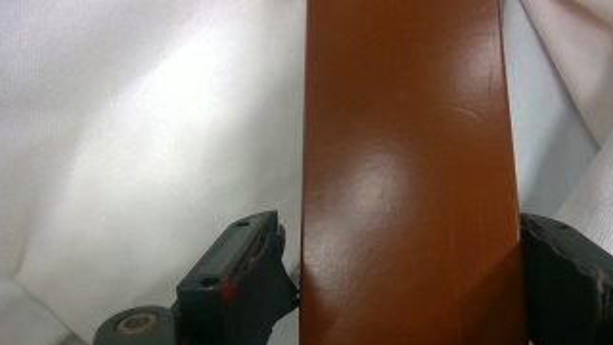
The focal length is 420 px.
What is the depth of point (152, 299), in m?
0.156
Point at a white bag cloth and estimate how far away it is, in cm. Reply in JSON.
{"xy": [96, 144], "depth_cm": 15.3}
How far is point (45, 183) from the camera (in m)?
0.150
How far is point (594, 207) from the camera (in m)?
0.126
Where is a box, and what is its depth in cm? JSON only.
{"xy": [412, 238], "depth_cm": 8.7}
